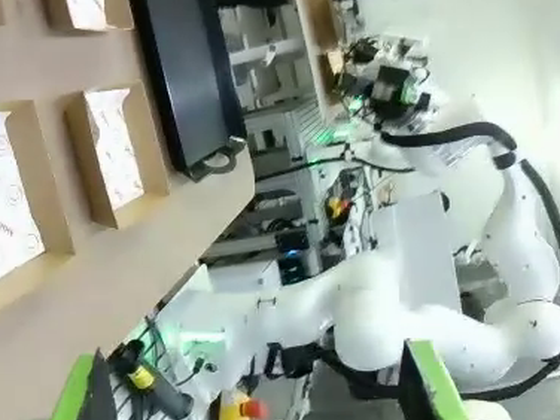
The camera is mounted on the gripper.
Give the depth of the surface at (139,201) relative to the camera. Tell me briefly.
In camera coordinates, the surface at (139,201) has a depth of 2.0 ft.
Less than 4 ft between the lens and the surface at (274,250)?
No
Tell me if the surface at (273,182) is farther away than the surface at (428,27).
No
